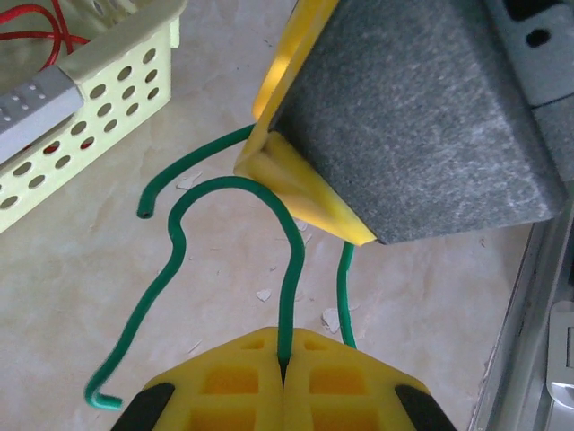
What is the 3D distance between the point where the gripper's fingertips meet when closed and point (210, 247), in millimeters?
114

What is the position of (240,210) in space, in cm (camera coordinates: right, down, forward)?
(-2.4, -0.5, 20.9)

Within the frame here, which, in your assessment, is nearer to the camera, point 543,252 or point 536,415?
point 536,415

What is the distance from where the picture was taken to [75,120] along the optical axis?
0.498 feet

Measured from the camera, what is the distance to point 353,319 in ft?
0.67

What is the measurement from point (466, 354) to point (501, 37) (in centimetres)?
21.4

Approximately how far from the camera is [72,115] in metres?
0.15

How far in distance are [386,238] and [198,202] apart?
14.9cm

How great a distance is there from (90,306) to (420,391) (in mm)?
168

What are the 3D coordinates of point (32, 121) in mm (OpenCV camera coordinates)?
(-84, -33, 118)

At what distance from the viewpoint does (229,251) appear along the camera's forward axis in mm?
201

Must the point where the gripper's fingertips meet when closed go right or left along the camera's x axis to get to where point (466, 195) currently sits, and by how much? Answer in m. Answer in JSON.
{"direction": "right", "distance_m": 0.032}

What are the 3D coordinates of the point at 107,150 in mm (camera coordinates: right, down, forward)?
(-100, -39, 201)

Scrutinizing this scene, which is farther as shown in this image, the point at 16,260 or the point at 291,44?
the point at 16,260

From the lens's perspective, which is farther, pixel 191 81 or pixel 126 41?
pixel 191 81

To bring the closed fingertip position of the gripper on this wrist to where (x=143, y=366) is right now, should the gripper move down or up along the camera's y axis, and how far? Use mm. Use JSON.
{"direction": "down", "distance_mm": 40}

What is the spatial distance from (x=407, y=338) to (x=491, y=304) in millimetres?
65

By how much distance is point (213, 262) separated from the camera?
19.7cm

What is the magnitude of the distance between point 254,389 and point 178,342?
0.12m

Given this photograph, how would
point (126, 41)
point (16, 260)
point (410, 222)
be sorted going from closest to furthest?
1. point (410, 222)
2. point (126, 41)
3. point (16, 260)

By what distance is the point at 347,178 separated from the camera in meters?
0.07

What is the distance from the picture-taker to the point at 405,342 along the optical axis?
0.681ft

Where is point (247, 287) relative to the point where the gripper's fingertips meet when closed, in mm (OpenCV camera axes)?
(-19, 4, 104)

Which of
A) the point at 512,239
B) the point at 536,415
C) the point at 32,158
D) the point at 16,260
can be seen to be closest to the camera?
the point at 32,158

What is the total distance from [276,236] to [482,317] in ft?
0.47

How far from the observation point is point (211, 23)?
24.1 cm

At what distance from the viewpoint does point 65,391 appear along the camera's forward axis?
165mm
